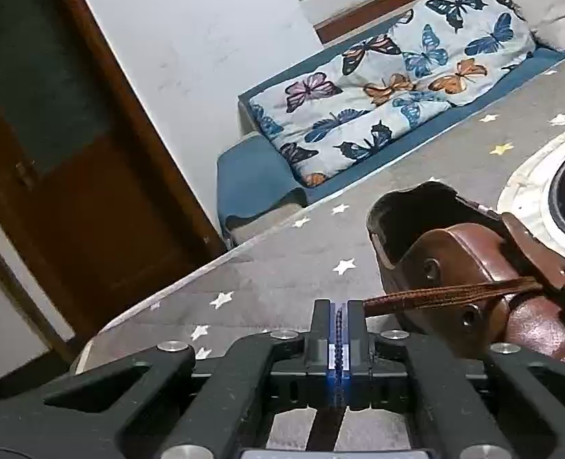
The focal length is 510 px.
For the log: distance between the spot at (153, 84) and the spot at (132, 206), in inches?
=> 25.6
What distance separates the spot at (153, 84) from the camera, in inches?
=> 80.0
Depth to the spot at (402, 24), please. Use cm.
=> 185.1
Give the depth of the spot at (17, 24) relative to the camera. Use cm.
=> 208.4
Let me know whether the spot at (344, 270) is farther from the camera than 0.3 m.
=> Yes.
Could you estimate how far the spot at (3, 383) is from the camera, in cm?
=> 235.0
